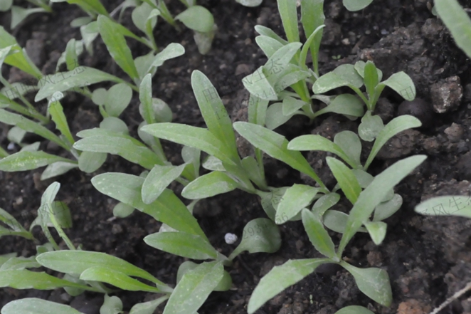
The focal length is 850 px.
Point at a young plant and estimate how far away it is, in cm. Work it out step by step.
Location: (327, 246)
Opposite edges: (250, 313), (425, 157)
Span in pixels = √((425 − 250)² + (313 − 157)²) = 234 px
Actual span ≈ 5.1 cm
Distance from the camera = focal length × actual span / span in pixels = 850 × 5.1 / 234 = 18.5 cm
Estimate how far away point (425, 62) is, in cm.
21.5
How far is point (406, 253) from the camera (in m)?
0.200
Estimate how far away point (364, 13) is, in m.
0.236
